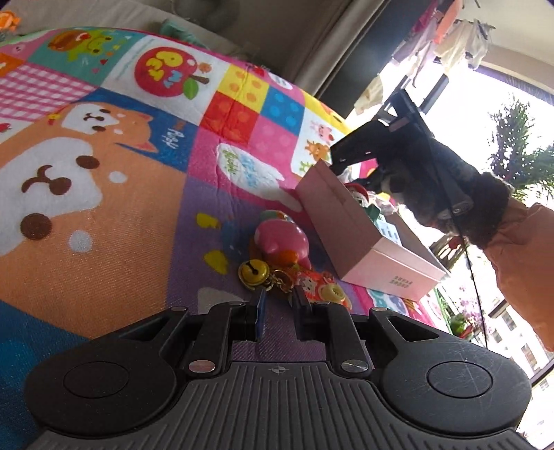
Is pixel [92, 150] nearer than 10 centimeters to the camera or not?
no
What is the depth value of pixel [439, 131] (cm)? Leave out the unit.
225.2
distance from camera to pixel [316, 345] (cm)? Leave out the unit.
17.7
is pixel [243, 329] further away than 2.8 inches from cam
yes
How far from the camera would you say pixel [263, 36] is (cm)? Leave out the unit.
106.5
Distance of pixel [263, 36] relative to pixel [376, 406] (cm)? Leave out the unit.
145.0
